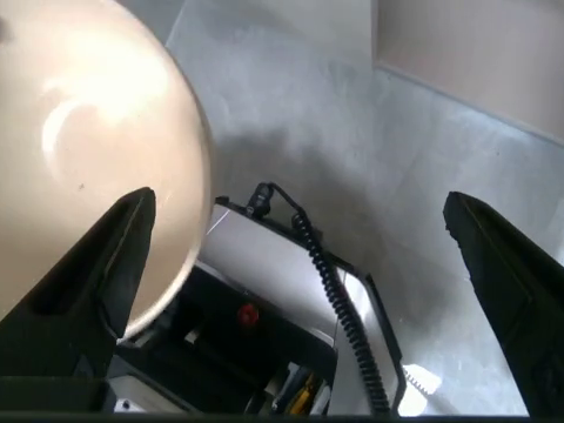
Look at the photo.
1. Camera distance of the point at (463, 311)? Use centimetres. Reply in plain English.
The camera is separated from the point at (463, 311) by 64.6 cm.
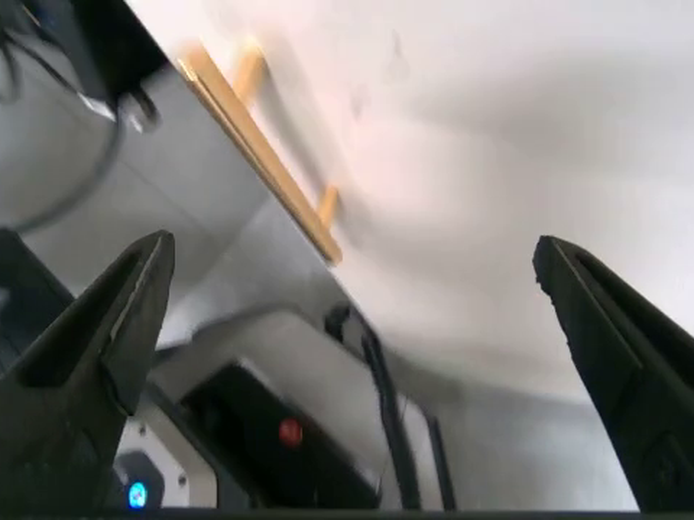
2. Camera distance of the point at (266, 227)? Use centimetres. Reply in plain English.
The camera is separated from the point at (266, 227) by 97.0 cm.
